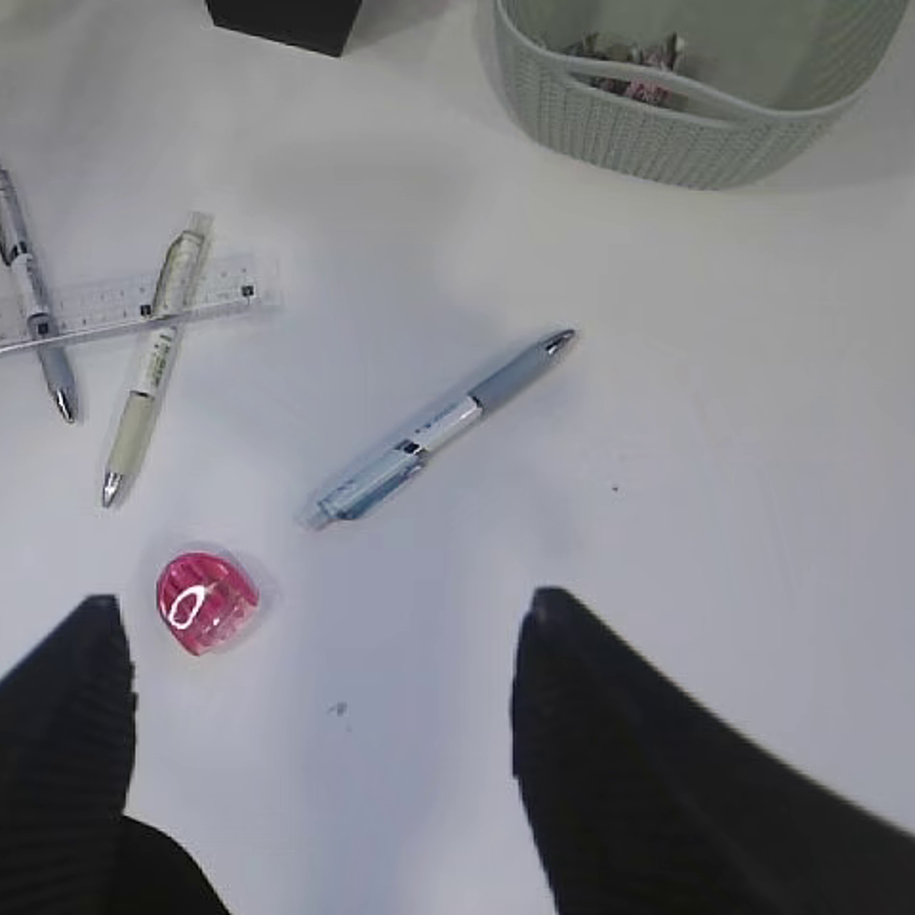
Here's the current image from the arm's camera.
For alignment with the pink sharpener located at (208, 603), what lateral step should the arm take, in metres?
Probably 0.04 m left.

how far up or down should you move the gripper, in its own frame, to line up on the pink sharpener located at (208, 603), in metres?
The gripper should go 0.16 m down.

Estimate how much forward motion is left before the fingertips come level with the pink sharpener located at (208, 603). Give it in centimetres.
23 cm.

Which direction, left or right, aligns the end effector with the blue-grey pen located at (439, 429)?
The blue-grey pen located at (439, 429)? right.

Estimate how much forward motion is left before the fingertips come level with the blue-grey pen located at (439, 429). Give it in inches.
11 in in the pointing direction.

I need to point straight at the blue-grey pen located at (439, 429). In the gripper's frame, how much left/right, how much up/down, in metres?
You'd move 0.06 m right and 0.10 m down.

